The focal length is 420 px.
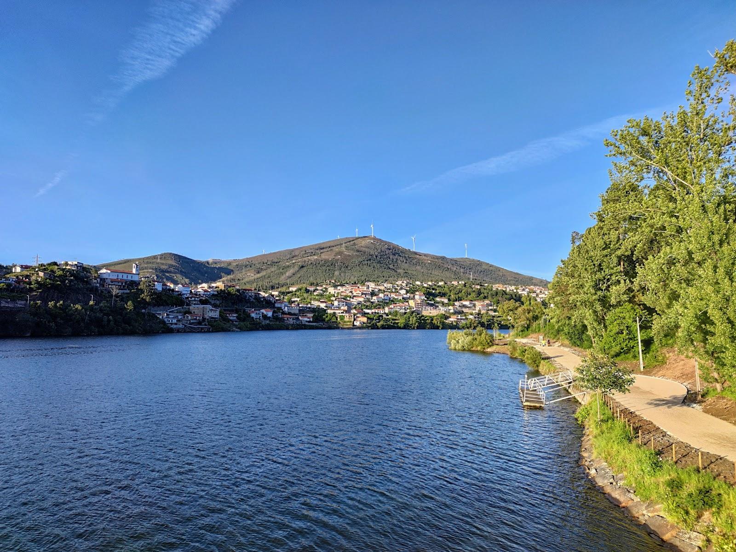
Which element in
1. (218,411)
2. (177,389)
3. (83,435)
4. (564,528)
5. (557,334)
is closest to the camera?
(564,528)

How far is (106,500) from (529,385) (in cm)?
3329

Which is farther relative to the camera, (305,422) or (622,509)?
(305,422)

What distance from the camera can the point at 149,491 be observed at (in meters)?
16.9

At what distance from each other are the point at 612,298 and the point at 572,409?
36.2 ft

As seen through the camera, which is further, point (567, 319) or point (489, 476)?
point (567, 319)

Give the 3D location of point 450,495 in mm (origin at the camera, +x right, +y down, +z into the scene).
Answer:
(3262, 8727, 16797)

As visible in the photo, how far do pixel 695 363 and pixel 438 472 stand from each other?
1907 centimetres

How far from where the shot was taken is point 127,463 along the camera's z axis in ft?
64.8

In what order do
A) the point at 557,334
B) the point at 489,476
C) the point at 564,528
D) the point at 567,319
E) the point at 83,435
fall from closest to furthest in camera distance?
the point at 564,528 < the point at 489,476 < the point at 83,435 < the point at 567,319 < the point at 557,334

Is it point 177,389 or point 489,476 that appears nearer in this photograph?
point 489,476

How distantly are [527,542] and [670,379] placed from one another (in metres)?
25.3

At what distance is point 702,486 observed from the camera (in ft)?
42.3

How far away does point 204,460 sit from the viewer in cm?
2034

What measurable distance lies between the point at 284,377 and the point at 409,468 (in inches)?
1102

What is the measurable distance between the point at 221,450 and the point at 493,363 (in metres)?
44.3

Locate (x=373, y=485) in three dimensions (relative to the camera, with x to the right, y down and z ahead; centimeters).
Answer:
(22, 880, 1780)

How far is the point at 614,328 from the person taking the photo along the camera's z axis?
38.9 metres

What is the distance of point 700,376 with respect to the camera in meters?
24.8

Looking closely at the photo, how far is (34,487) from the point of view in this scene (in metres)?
17.1

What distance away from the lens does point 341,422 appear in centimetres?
2747

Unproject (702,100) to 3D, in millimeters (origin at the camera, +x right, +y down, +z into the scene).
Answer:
(20825, -10935, 26344)

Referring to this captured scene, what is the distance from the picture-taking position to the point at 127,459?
20.3 metres
